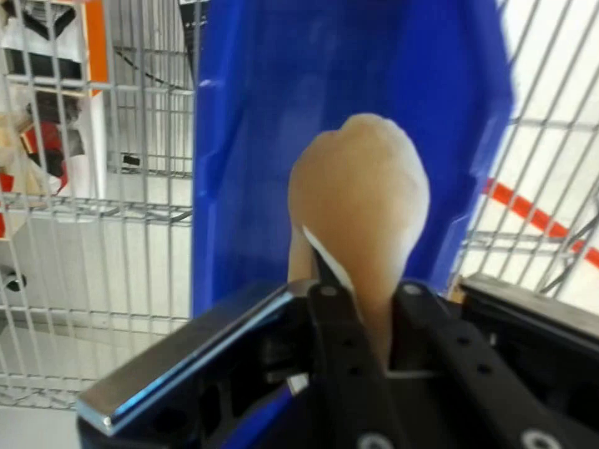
For the spot at pixel (372, 398) and the spot at pixel (464, 100), whose distance to the camera is larger?

the spot at pixel (464, 100)

Of the spot at pixel (534, 330) and the spot at pixel (301, 62), which one is farther from the camera?

the spot at pixel (301, 62)

Depth to the spot at pixel (525, 311), please. (in centimeters)

12.1cm

What is the distance between the camera and the spot at pixel (490, 293)? (in centimeters)

12.8cm

Quick one: depth of the spot at pixel (277, 380)? (in centimeters)

12.2cm

The spot at pixel (525, 311) from the spot at pixel (490, 293), distance? (in centimeters)

1.0cm

